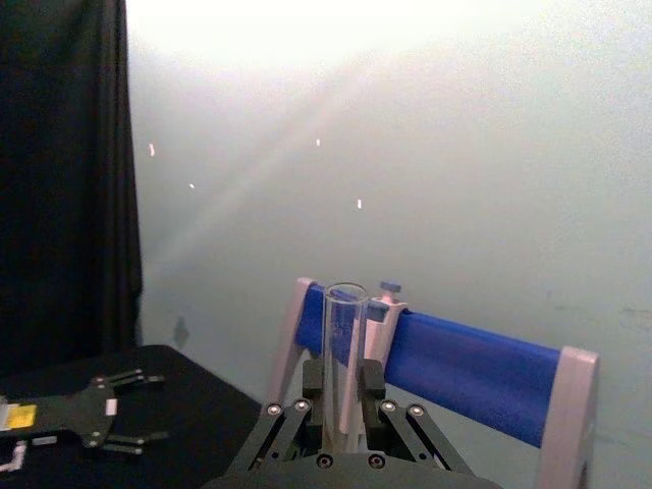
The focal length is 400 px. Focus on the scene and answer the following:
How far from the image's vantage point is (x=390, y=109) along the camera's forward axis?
49.0 centimetres

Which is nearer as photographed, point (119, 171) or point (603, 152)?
point (603, 152)

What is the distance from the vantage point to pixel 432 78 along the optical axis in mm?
450

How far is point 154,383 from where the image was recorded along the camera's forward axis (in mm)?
476

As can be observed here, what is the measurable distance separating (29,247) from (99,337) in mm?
275

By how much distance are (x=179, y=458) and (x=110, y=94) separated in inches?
32.67

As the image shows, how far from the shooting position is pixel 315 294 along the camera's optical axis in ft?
1.469

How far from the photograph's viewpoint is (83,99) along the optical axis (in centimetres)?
91.9

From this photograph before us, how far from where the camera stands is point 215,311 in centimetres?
79.6

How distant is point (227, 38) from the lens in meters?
0.705

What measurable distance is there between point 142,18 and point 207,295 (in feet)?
2.173

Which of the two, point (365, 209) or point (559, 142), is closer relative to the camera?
point (559, 142)

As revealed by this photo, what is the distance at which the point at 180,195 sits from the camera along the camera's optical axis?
859mm

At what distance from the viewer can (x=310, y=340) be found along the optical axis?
1.434 feet

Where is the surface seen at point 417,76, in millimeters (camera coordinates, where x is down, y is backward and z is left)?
(-195, -462, -108)

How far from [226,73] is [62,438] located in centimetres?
60.1

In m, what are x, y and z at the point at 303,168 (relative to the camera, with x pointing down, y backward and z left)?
(-0.114, -0.602, 0.031)

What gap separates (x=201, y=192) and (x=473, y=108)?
0.555 m

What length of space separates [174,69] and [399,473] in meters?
0.915

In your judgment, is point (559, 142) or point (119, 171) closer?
point (559, 142)

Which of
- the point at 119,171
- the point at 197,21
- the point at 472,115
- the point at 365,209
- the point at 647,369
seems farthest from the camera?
the point at 119,171

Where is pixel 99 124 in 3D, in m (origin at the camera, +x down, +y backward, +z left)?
(-0.286, -0.948, 0.534)

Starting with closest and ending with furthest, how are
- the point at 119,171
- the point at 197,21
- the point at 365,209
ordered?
the point at 365,209, the point at 197,21, the point at 119,171
